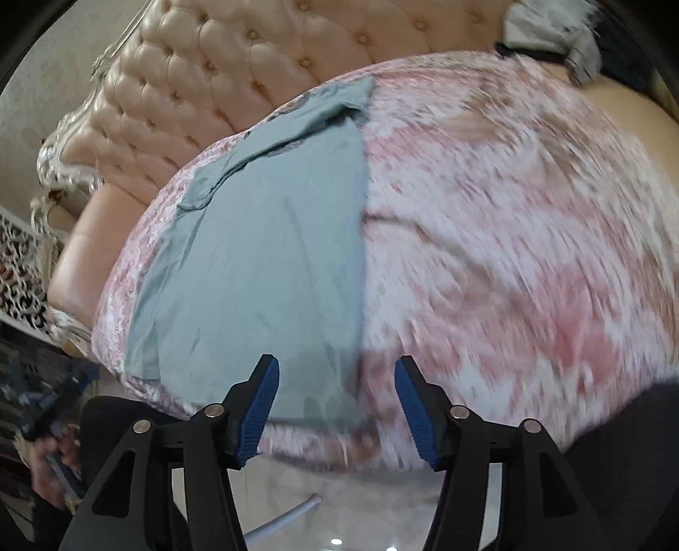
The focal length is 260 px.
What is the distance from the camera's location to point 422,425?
79 mm

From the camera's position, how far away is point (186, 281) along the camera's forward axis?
0.289m

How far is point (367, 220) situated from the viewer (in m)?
0.191

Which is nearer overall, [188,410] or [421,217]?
[421,217]

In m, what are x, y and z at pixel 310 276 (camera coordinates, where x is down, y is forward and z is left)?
(-0.011, 0.186, 0.018)

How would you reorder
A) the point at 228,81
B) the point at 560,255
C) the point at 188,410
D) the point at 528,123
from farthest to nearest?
the point at 228,81 > the point at 188,410 > the point at 528,123 > the point at 560,255

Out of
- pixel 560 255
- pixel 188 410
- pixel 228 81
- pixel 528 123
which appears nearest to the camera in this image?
pixel 560 255

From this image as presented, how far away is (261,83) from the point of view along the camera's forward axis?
488mm

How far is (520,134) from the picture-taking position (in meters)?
0.161

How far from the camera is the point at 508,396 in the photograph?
115 millimetres

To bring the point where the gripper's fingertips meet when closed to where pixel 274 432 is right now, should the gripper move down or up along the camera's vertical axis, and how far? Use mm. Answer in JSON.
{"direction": "down", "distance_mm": 72}

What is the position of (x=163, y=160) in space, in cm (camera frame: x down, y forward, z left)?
(-44.6, 66.7, 58.6)

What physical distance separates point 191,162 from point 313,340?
2.365 ft

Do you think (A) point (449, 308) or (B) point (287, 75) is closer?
(A) point (449, 308)

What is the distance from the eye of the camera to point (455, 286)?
145 millimetres

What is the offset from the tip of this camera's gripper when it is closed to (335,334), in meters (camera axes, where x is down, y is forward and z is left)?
(-0.010, 0.032, 0.001)

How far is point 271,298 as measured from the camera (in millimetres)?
200

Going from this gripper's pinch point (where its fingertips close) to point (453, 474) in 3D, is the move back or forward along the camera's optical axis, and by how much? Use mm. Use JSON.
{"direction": "back", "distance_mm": 78}

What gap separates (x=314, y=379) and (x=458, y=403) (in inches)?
3.57

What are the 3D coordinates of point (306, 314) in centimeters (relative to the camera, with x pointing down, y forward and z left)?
(1.5, 17.8, 2.0)

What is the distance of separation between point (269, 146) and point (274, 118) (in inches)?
5.61

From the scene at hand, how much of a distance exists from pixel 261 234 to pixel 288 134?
0.169m

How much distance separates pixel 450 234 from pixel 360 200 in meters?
0.078

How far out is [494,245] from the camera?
141 mm

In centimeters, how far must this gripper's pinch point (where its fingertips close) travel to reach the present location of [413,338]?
5.0

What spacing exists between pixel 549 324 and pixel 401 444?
0.114 metres

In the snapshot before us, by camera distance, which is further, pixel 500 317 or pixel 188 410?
pixel 188 410
